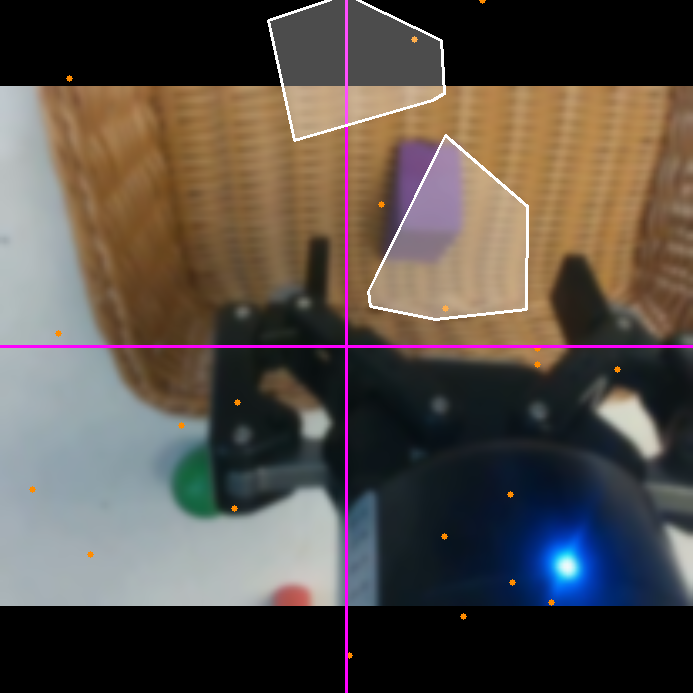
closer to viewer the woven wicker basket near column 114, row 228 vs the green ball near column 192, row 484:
the woven wicker basket
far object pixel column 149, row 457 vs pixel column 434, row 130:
pixel column 149, row 457
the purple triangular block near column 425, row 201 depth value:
30 cm
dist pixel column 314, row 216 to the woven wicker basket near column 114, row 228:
10 cm
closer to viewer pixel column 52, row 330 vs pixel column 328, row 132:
pixel column 328, row 132
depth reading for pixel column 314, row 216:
32 cm
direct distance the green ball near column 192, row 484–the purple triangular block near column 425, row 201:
21 cm
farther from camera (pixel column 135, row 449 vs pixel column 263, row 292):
pixel column 135, row 449
